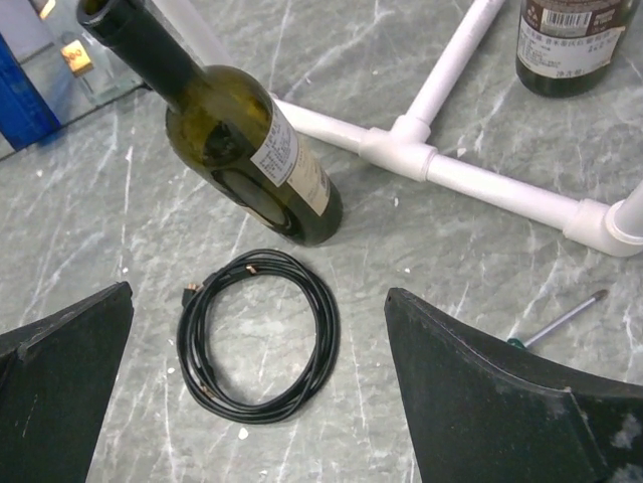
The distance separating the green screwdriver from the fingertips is thirty-one centimetres.
